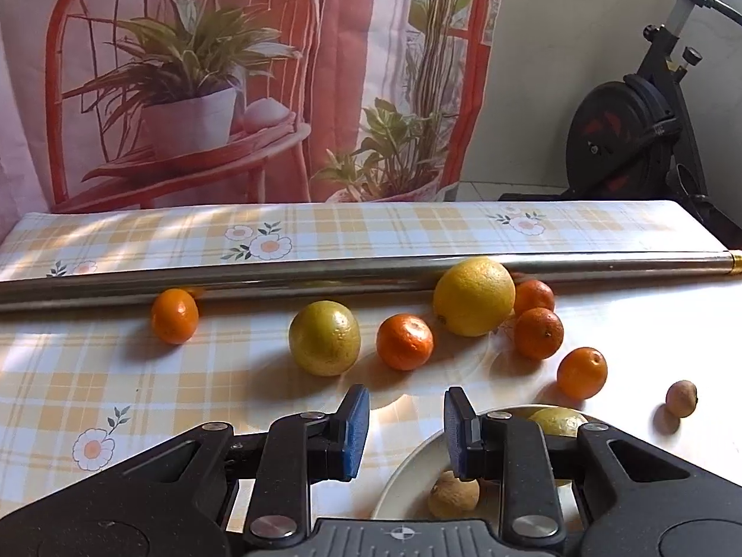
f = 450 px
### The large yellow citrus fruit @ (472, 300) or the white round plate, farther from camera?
The large yellow citrus fruit

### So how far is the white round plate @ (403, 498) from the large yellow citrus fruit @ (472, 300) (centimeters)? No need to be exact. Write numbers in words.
Fourteen centimetres

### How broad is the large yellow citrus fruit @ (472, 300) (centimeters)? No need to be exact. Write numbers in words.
Six centimetres

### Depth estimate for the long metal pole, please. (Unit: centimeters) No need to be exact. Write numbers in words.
Thirty-four centimetres

